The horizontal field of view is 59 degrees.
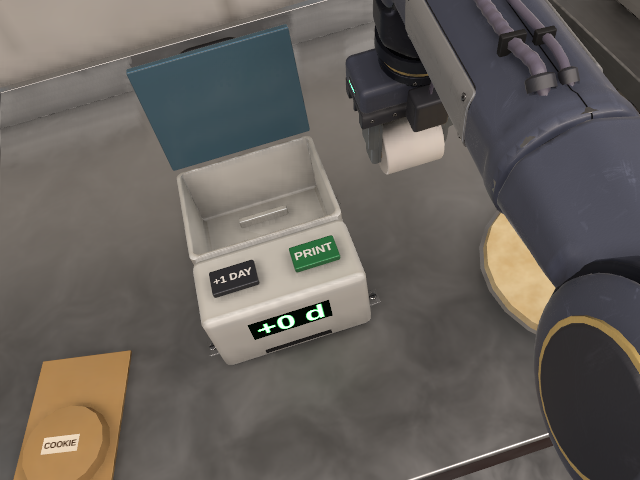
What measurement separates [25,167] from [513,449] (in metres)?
0.74

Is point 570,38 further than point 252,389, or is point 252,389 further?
point 252,389

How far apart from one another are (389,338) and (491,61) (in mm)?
365

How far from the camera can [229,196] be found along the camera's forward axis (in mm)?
686

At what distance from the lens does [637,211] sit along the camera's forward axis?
198mm

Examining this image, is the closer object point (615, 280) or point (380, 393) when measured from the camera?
point (615, 280)

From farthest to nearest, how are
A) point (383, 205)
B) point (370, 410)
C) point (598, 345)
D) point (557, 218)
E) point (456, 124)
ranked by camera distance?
point (383, 205) > point (370, 410) > point (456, 124) > point (557, 218) > point (598, 345)

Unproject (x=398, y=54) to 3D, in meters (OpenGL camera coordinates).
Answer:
(0.061, 0.145, -0.442)

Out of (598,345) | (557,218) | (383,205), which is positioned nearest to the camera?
(598,345)

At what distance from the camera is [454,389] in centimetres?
54.0

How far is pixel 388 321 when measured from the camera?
593 millimetres

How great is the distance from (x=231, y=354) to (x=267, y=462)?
0.11m

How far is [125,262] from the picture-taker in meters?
0.69

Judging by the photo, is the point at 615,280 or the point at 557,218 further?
the point at 557,218

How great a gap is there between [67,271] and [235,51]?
352 mm

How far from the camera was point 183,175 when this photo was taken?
642 mm

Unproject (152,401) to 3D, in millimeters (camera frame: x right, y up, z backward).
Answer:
(-170, -164, -576)

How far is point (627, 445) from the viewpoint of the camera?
0.17 m

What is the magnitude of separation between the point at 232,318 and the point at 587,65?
366mm

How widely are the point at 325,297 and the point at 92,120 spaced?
0.55 meters

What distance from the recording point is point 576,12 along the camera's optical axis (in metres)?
0.86

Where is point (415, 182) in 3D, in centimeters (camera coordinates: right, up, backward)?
(11.9, 7.1, -70.4)

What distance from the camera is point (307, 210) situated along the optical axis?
688 mm
